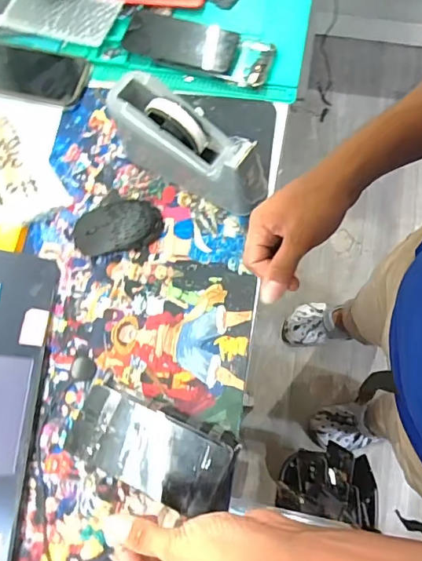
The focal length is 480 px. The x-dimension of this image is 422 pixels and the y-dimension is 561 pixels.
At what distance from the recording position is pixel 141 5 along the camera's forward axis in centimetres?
71.4

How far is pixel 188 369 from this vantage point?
1.857 feet

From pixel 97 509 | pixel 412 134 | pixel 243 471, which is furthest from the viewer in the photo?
pixel 243 471

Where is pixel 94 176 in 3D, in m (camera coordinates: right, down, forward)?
(-0.153, -0.141, 0.653)

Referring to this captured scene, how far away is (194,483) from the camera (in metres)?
0.48

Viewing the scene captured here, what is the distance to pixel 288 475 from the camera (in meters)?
1.00

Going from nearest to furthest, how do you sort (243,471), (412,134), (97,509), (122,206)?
(412,134) < (97,509) < (122,206) < (243,471)

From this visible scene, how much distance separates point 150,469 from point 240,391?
12.6cm

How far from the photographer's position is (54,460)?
560mm

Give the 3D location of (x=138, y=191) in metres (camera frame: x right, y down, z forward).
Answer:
(-0.093, -0.120, 0.639)

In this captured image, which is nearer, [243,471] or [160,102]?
[160,102]

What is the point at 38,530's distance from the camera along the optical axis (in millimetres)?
543

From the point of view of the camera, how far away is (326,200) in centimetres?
39.1

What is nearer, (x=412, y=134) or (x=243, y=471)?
(x=412, y=134)

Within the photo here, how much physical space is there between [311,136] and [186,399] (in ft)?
3.85

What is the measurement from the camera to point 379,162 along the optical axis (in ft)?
1.31

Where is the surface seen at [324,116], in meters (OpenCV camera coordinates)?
(0.368, -0.534, 1.492)

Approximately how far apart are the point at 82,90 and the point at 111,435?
479 mm

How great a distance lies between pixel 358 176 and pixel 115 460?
0.36 metres

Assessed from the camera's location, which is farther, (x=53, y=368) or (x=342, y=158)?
(x=53, y=368)

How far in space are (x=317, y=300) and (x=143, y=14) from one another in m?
0.91

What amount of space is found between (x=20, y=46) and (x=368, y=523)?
3.431ft

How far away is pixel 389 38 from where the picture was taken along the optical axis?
1495 millimetres
